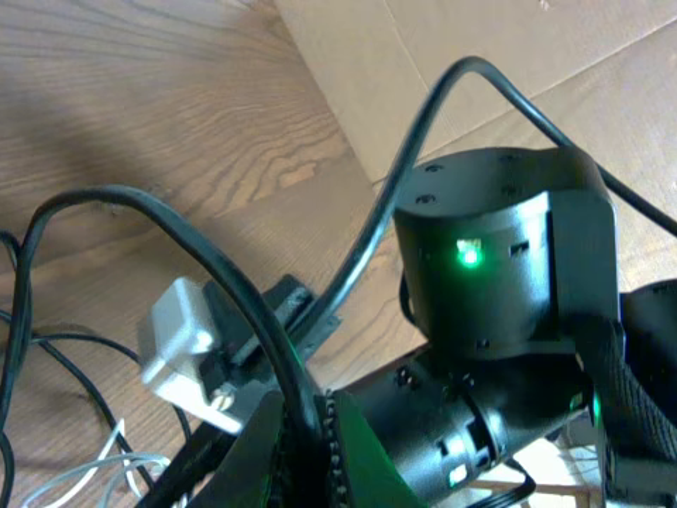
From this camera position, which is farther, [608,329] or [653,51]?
[653,51]

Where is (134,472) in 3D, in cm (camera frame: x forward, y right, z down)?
(32.4, -15.0, 16.0)

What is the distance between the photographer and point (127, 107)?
1.474 feet

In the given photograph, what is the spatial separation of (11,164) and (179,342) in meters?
0.305

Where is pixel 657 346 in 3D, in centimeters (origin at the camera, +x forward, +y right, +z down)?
(17.1, 11.4, 3.3)

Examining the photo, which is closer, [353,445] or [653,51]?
[353,445]

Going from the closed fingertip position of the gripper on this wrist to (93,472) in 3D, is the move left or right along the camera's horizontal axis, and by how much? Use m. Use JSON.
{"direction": "left", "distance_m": 0.161}

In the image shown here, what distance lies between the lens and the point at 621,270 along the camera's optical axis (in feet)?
2.492

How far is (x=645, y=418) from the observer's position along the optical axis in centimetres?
15.1

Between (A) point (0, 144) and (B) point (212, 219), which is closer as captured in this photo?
(A) point (0, 144)

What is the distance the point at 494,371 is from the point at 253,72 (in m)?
0.616

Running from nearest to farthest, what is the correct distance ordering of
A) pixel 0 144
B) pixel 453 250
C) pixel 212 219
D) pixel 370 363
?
pixel 453 250, pixel 0 144, pixel 212 219, pixel 370 363

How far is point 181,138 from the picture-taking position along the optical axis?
496 mm

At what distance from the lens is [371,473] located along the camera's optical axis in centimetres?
6.3

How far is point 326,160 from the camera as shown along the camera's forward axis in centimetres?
76.2

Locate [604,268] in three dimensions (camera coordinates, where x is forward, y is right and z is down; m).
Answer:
(0.148, 0.083, 0.005)

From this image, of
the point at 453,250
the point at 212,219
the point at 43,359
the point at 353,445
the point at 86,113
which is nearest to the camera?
the point at 353,445

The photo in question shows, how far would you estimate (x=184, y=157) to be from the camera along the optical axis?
49.0 cm

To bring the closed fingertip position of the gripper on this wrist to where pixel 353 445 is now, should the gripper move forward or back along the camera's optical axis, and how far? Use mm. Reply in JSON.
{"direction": "back", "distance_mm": 25}

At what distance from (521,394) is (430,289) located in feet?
0.201

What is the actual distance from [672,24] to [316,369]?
2.130ft

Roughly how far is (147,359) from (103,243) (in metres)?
0.284

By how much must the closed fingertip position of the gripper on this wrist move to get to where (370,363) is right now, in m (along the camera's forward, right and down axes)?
(0.544, 0.050, 0.117)

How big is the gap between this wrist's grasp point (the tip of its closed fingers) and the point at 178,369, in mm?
49

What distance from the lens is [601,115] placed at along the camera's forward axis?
0.697m

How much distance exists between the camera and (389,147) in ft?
2.731

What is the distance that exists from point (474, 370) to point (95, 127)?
39.3 centimetres
